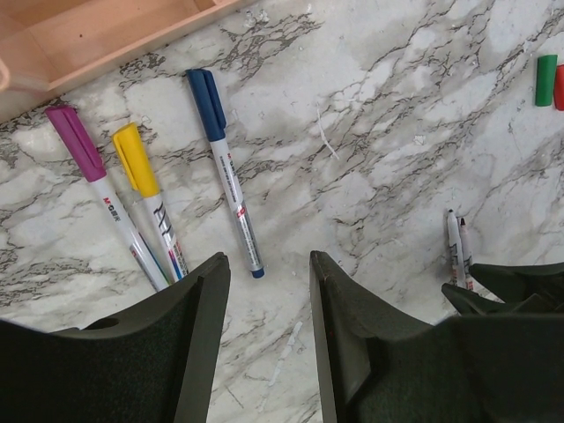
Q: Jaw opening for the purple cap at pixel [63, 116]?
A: About 13 mm, judging by the image.
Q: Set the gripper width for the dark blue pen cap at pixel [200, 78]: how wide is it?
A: Roughly 13 mm.
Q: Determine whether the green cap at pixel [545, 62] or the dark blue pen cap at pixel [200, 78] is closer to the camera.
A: The dark blue pen cap is closest.
